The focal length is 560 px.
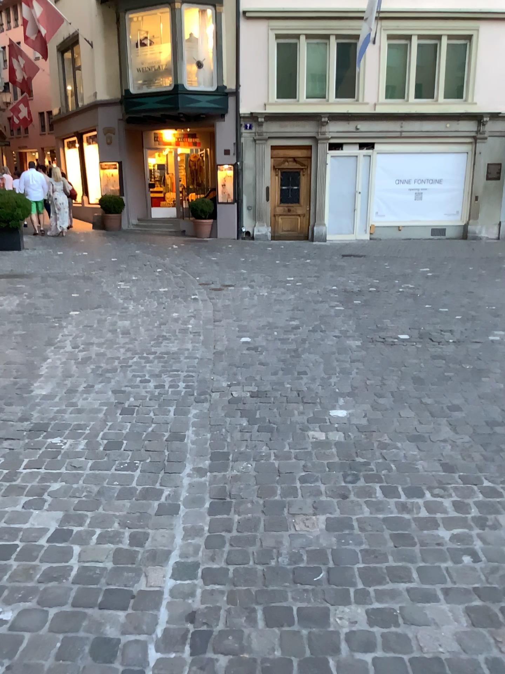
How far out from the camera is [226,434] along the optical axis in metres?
3.00

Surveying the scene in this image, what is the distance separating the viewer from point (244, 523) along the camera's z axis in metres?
2.19

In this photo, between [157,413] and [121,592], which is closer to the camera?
[121,592]

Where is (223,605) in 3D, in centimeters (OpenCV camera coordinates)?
(-9, 87, 176)

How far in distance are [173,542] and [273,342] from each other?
274 centimetres

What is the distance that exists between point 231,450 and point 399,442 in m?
0.86

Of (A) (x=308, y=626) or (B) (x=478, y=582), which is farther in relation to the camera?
(B) (x=478, y=582)

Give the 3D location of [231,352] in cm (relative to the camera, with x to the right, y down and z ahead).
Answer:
(-16, 18, 441)

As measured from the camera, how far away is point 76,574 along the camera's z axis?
6.23 ft

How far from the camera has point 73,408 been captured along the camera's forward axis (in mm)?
3297

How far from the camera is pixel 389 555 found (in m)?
1.97

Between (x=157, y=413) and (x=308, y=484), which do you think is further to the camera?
(x=157, y=413)

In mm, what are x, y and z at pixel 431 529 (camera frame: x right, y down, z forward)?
(679, 752, 2107)

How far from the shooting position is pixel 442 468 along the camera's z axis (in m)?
2.56

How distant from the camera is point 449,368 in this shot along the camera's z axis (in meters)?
3.99

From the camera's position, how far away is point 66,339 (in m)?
4.66

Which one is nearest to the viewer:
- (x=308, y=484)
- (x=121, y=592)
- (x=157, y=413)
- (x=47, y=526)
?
(x=121, y=592)

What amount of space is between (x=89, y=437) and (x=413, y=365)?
2.34 m

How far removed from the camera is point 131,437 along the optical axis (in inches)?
116

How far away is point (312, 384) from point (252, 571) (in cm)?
190

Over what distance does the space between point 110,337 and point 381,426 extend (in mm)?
2609

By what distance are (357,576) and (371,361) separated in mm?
2458

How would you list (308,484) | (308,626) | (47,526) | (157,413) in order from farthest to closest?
(157,413), (308,484), (47,526), (308,626)
